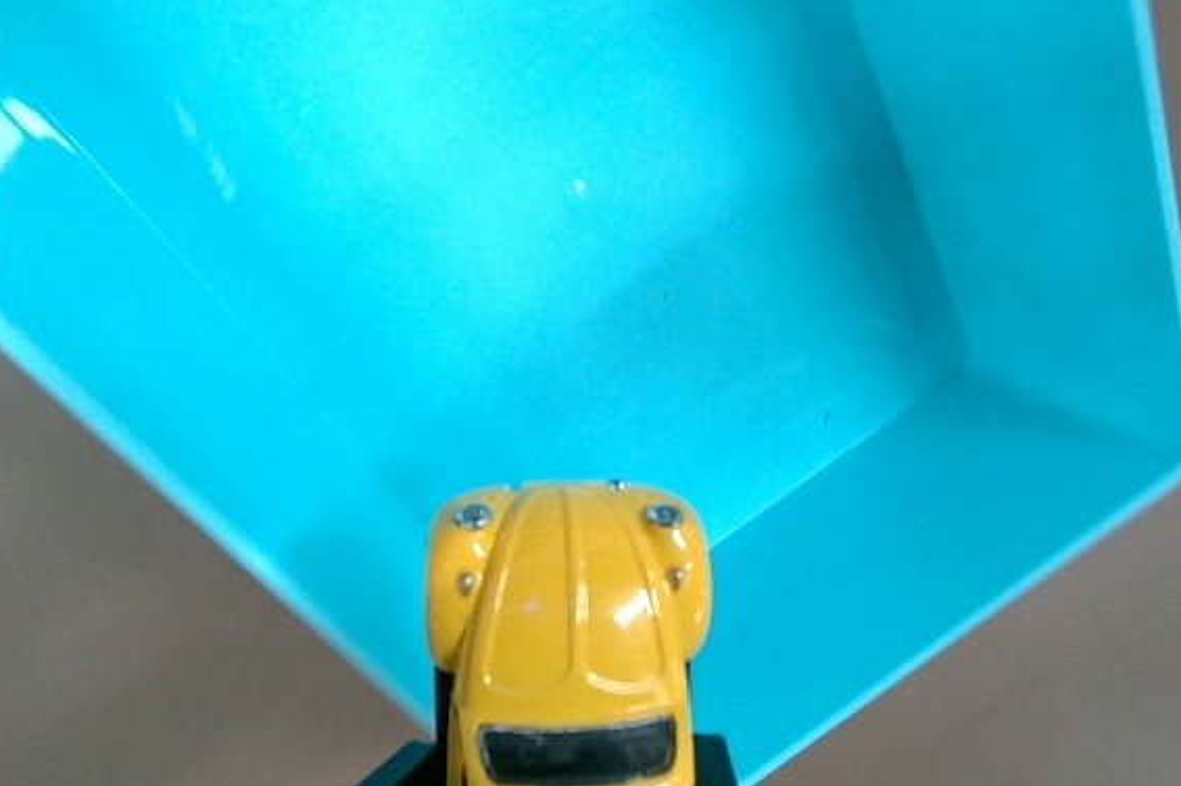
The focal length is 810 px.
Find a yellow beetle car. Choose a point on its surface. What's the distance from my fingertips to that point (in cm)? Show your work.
Where the fingertips would meet: pixel (565, 776), depth ≈ 16.4 cm
Yellow beetle car: pixel (568, 588), depth ≈ 12.3 cm
Forward = object depth - fingertip depth = 12.3 - 16.4 = -4.1 cm
Right of the fingertips ≈ 0.3 cm
Down from the fingertips ≈ -4.4 cm
Straight-line distance = √(forward² + right² + down²) = √((-4.1)² + 0.3² + (-4.4)²) = 6.0 cm
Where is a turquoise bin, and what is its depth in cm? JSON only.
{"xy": [806, 255], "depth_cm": 30.1}
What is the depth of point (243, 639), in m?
0.292
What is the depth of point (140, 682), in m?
0.286
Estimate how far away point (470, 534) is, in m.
0.128
